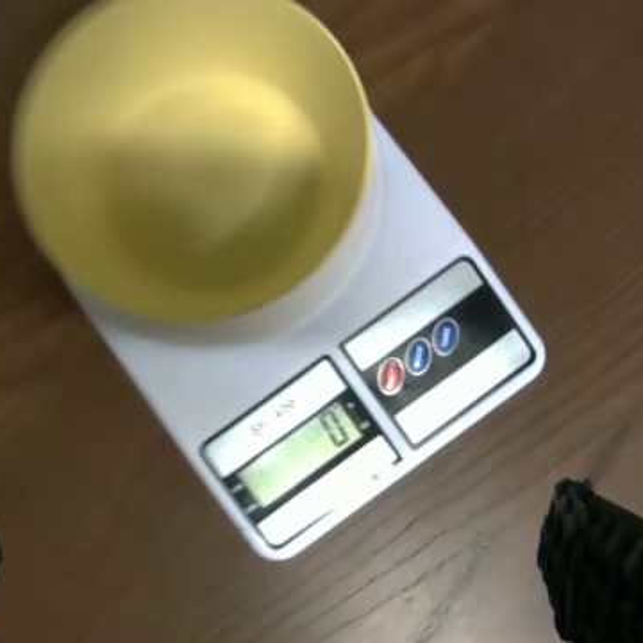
The bowl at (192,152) — left of the gripper or not? Return a boolean.

true

The scale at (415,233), left of the hand or right of it? Reply in plain English.

To grasp the scale, the jaws have to slide right.

If the gripper moves 250 mm in the direction it points, is it still short of the bowl, or not? Return a boolean.

false

Moving forward 100 mm along where it's aimed, does the hand stay short of the scale? Return a boolean.

true

In the wrist image, what vertical offset does the bowl have from the end effector's pointing axis? Reply in plain English.

In the tool frame, the up-or-down offset from the tool line to the bowl is 31 mm up.

